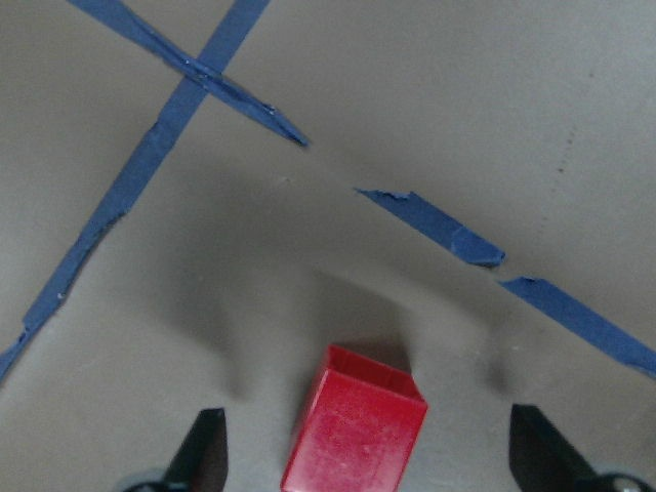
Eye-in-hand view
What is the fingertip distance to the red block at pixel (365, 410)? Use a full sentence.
The gap from the gripper tips to the red block at pixel (365, 410) is around 31 mm.
